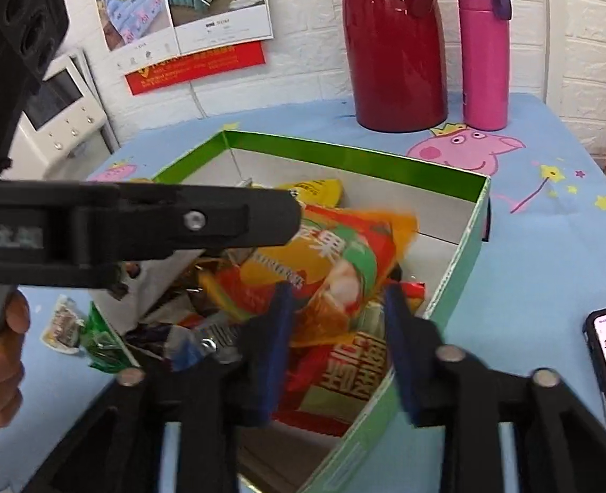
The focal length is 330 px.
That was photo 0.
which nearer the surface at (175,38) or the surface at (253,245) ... surface at (253,245)
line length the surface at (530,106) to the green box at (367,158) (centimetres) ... 35.5
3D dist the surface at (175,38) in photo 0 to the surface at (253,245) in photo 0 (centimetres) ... 58.5
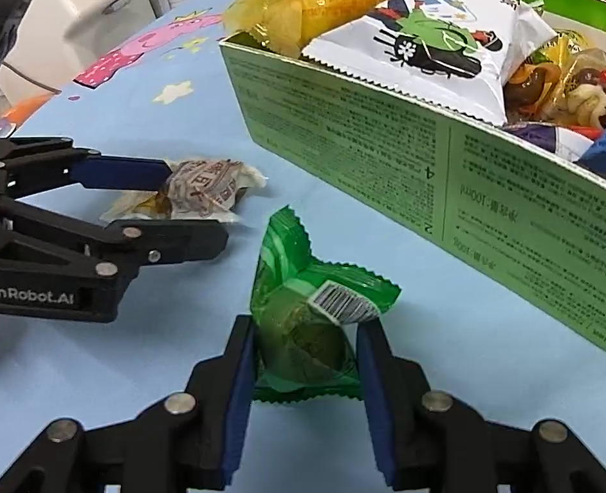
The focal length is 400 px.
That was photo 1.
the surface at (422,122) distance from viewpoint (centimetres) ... 12.4
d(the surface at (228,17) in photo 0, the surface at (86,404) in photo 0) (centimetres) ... 56.6
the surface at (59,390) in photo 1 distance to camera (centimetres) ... 15.6
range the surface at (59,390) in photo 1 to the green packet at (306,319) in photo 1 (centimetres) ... 14.1
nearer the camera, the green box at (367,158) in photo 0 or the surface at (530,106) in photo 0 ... green box at (367,158) in photo 0
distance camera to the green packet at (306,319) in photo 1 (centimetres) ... 10.2
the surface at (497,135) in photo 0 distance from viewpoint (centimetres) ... 33.4
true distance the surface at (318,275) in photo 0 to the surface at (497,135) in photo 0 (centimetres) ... 33.7
